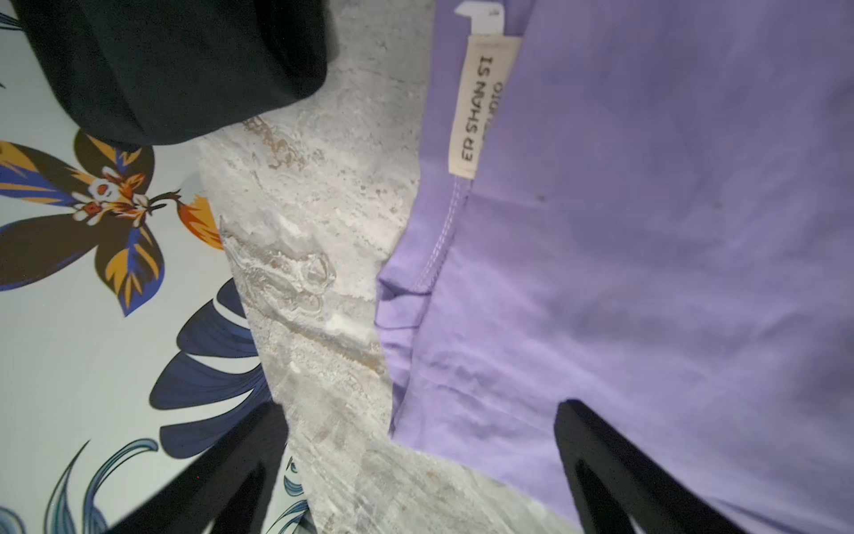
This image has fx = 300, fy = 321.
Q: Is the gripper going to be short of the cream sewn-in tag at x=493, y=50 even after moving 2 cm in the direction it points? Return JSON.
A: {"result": true}
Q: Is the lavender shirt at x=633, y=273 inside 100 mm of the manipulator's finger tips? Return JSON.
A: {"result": true}
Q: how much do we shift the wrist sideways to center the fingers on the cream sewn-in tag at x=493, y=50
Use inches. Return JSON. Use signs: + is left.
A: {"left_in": -0.9}
